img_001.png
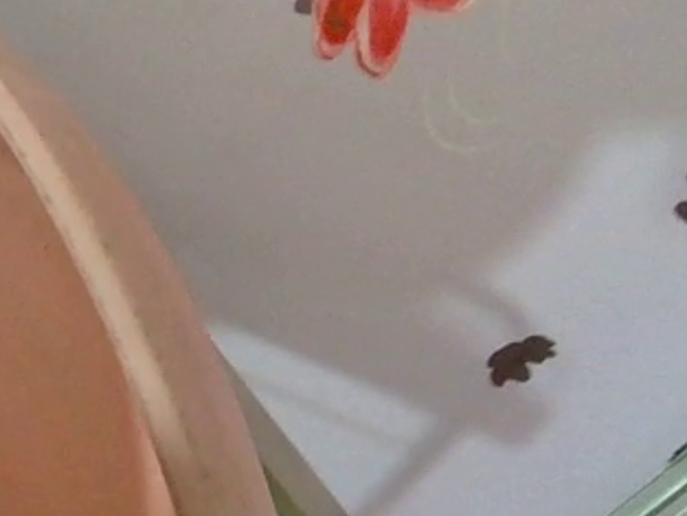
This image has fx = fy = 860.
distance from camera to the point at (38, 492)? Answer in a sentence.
The point at (38, 492) sits about 12.6 centimeters away.
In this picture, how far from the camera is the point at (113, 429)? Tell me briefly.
Maybe 11.3 centimeters.
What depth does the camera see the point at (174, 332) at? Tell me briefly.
Roughly 6.7 centimeters from the viewpoint.
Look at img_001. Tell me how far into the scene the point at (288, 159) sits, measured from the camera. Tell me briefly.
Close to 41.8 centimeters.
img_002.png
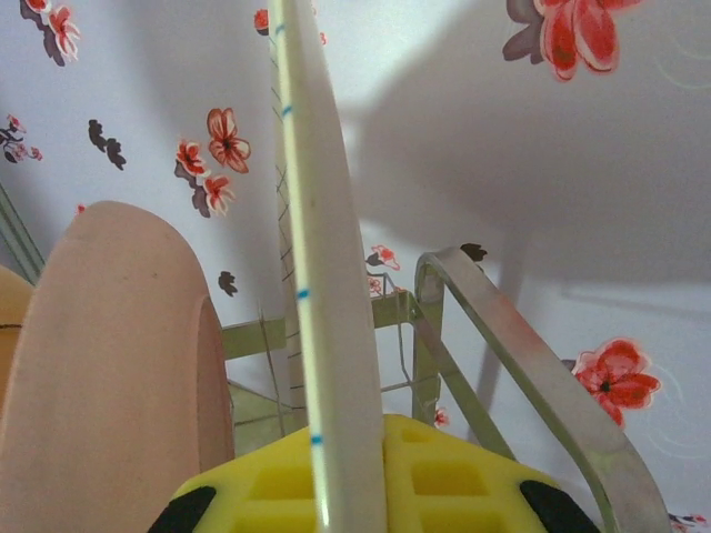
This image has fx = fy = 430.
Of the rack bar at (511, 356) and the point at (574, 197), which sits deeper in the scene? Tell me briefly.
The point at (574, 197), I'd say.
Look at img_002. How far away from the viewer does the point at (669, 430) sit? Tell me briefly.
40.1 centimeters from the camera.
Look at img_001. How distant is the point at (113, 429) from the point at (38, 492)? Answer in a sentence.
They're about 2.5 centimeters apart.
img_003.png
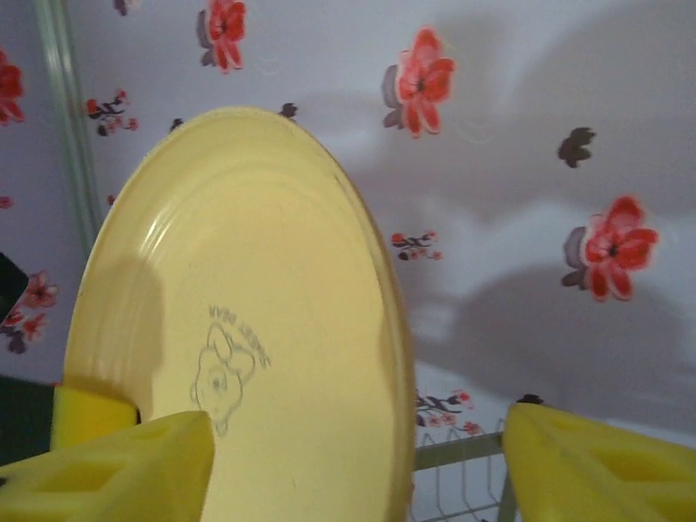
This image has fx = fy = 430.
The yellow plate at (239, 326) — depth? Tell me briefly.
Estimated at 16.4 centimeters.
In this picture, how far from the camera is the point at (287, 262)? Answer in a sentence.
It's 14.6 centimeters away.
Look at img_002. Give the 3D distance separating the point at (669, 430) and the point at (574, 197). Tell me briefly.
Close to 25.1 centimeters.
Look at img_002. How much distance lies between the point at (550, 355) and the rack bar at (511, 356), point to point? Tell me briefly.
approx 1.7 centimeters
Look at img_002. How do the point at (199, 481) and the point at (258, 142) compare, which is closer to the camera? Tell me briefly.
The point at (199, 481), I think.
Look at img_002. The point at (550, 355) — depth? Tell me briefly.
Roughly 18.9 centimeters.
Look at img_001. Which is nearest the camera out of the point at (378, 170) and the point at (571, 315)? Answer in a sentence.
That's the point at (378, 170).
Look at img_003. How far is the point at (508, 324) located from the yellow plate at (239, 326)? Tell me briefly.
approx 44.5 centimeters
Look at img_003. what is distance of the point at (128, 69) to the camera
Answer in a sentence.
The depth is 67.1 centimeters.
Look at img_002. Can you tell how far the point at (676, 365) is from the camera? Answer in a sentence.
I'd say 36.5 centimeters.
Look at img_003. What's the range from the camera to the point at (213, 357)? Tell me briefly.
17.5 centimeters.
